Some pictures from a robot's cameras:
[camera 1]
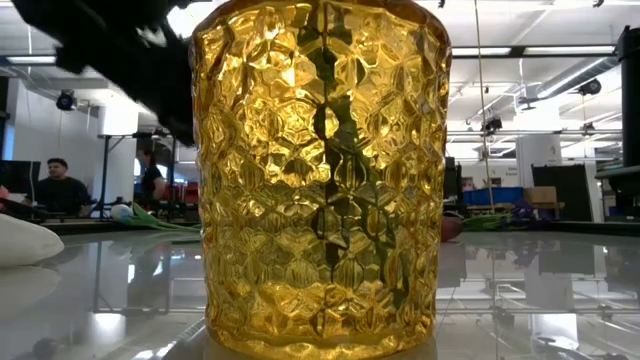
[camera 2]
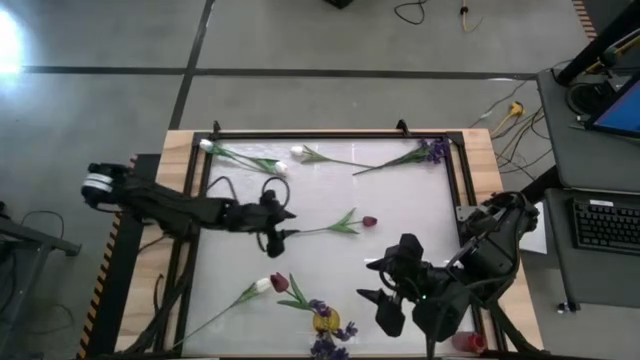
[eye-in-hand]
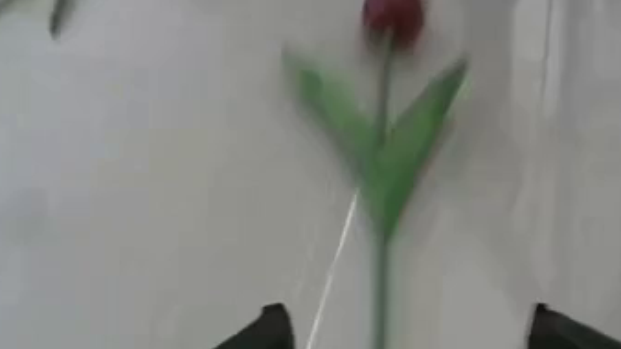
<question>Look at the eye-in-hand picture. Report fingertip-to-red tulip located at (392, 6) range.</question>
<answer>approximately 22.8cm</answer>
